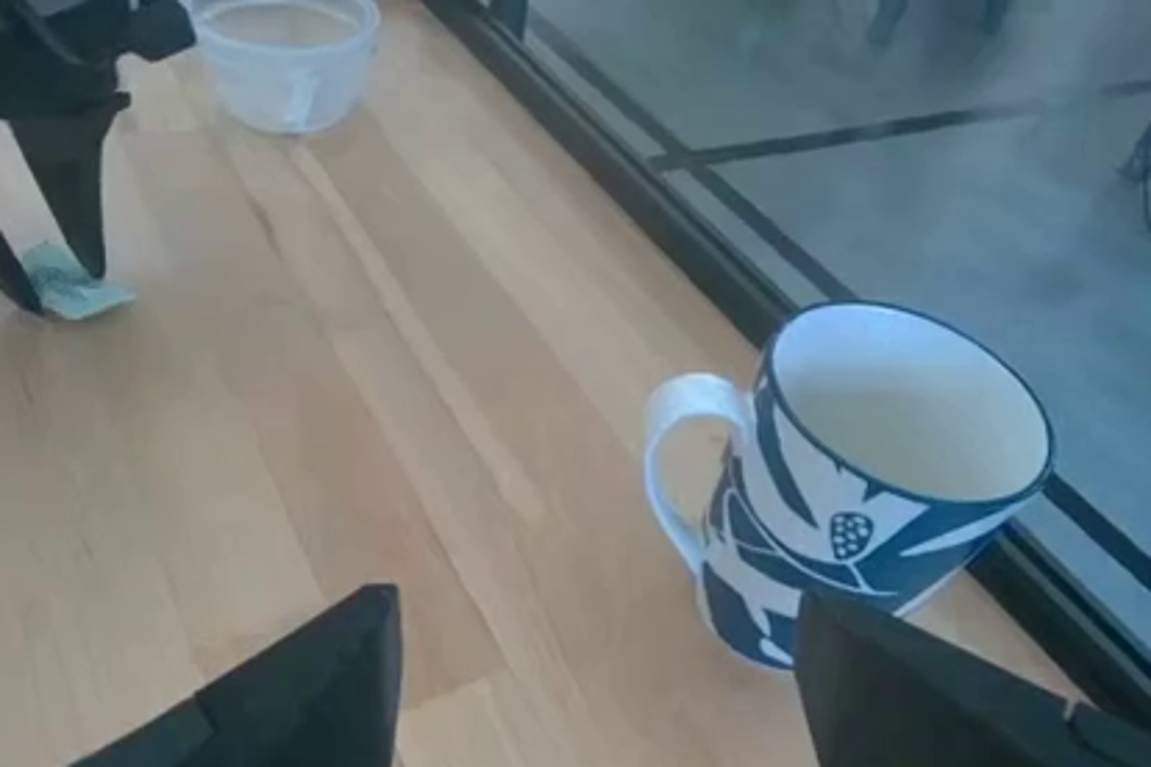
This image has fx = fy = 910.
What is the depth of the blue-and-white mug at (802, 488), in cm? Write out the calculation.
True size ~ 12.0 cm
Opposite edges: (678, 550), (1021, 379)
Size in pixels = sqrt((1021 - 678)**2 + (550 - 379)**2) = 383 px
Depth = focal length * true size / size in pixels = 910 * 12.0 / 383 = 28.5 cm
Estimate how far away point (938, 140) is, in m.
2.866
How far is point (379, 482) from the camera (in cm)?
35.3
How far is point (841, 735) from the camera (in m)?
0.094
